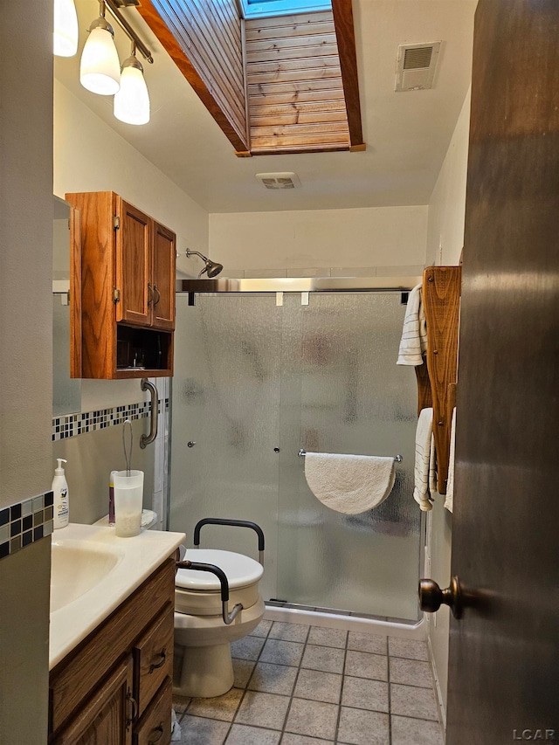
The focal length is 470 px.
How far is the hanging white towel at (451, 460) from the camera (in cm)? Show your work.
Edge pixels: (453, 408), (450, 513)
True span ≈ 32.4 cm
Span in pixels = √((453 - 450)² + (513 - 408)²) = 105 px
Depth = focal length · true span / span in pixels = 470 · 32.4 / 105 = 145.0 cm
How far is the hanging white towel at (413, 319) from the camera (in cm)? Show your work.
Edge pixels: (421, 283), (410, 366)
True span ≈ 31.8 cm
Span in pixels = √((421 - 410)² + (366 - 283)²) = 84 px
Depth = focal length · true span / span in pixels = 470 · 31.8 / 84 = 177.9 cm
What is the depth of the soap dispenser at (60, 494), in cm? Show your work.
Edge pixels: (59, 458), (61, 528)
True span ≈ 24.3 cm
Span in pixels = √((61 - 59)² + (528 - 458)²) = 70 px
Depth = focal length · true span / span in pixels = 470 · 24.3 / 70 = 163.2 cm
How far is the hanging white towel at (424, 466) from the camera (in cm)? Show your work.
Edge pixels: (423, 408), (423, 511)
True span ≈ 37.5 cm
Span in pixels = 511 - 408 = 103 px
Depth = focal length · true span / span in pixels = 470 · 37.5 / 103 = 171.1 cm
